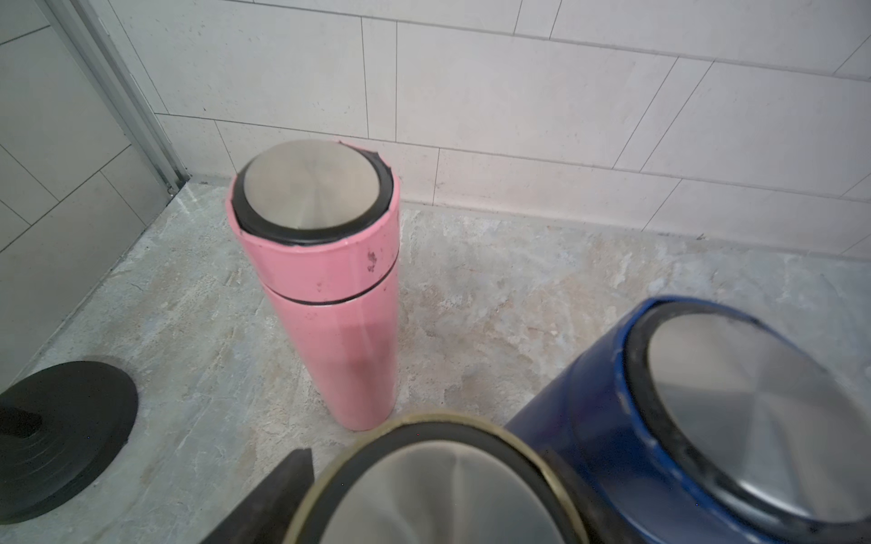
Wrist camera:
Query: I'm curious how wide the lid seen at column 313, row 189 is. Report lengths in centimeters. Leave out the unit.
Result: 5.4
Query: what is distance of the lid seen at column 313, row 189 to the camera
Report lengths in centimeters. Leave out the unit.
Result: 10.8
